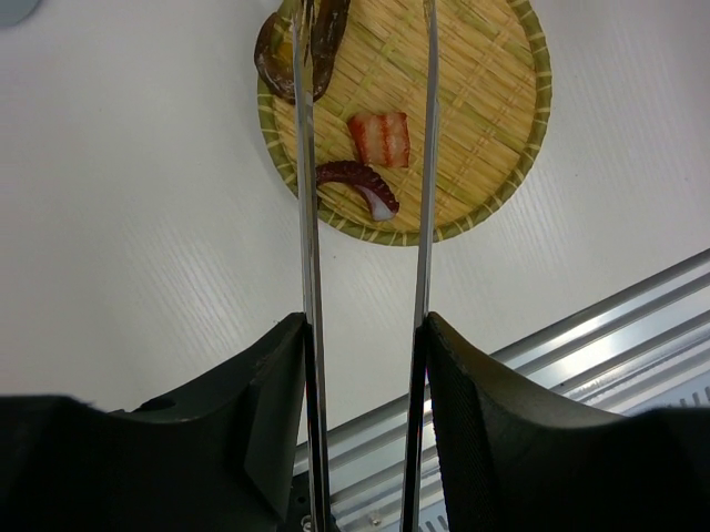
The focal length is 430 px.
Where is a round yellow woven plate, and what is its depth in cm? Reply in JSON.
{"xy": [496, 74], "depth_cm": 26.7}
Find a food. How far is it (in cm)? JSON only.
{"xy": [381, 135], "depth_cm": 26.5}
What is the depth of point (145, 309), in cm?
30.0
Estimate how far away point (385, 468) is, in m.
0.344
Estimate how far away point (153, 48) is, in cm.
26.1
